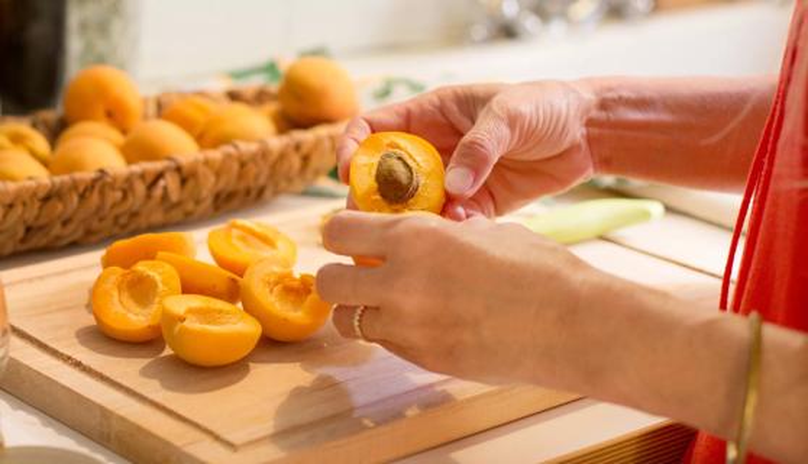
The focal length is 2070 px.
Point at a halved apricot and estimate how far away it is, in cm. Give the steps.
Location: (207, 329)
Edge pixels: (162, 318), (257, 342)
Size in pixels = sqrt((257 - 162)^2 + (342 - 318)^2) = 98 px
Real size: about 4.8 cm
Distance = focal length * real size / size in pixels = 2070 * 4.8 / 98 = 101.4 cm
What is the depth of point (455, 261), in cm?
92.2
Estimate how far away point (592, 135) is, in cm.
118.5
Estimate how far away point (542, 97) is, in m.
1.12
